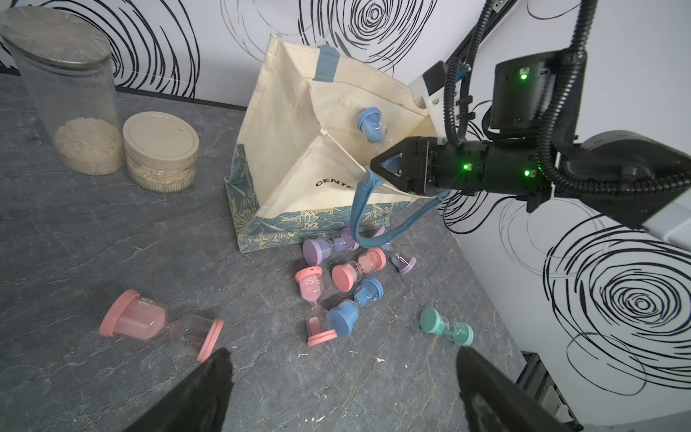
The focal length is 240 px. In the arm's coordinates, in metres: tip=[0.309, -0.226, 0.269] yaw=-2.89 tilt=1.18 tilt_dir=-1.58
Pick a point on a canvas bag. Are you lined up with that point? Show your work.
Canvas bag: pixel (303, 149)
Spot straight below the gripper: (224, 390)
Gap right in the image ≈ -0.009 m (as if seen from straight overhead; perspective puts the point's pixel right of the landing spot)
Gap up in the image ≈ 0.173 m
Image right, in the arm's axes = (cos(yaw), sin(yaw)) = (cos(-2.89), sin(-2.89)) = (-0.969, -0.249)
Image up, in the arm's axes = (-sin(yaw), cos(yaw)) = (0.249, -0.969)
Move = gap right * image right + gap up * image up = -0.009 * (-0.969, -0.249) + 0.173 * (0.249, -0.969) = (0.052, -0.165) m
Goal = tip + move = (0.309, -0.226) + (0.052, -0.165) = (0.361, -0.391) m
Length of the move = sqrt(0.052^2 + (-0.165)^2) = 0.173 m
Lined up (within 0.02 m)? 0.173 >= 0.02, so no
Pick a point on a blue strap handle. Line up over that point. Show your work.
Blue strap handle: pixel (365, 186)
Spot straight below the gripper: (224, 390)
Gap right in the image ≈ 0.065 m
Gap up in the image ≈ 0.164 m
Image right, in the arm's axes = (cos(yaw), sin(yaw)) = (cos(-2.89), sin(-2.89)) = (-0.969, -0.249)
Image up, in the arm's axes = (-sin(yaw), cos(yaw)) = (0.249, -0.969)
Move = gap right * image right + gap up * image up = 0.065 * (-0.969, -0.249) + 0.164 * (0.249, -0.969) = (-0.022, -0.175) m
Goal = tip + move = (0.309, -0.226) + (-0.022, -0.175) = (0.287, -0.401) m
Length of the move = sqrt((-0.022)^2 + (-0.175)^2) = 0.176 m
Already lined up (within 0.02 m)? 0.176 >= 0.02, so no
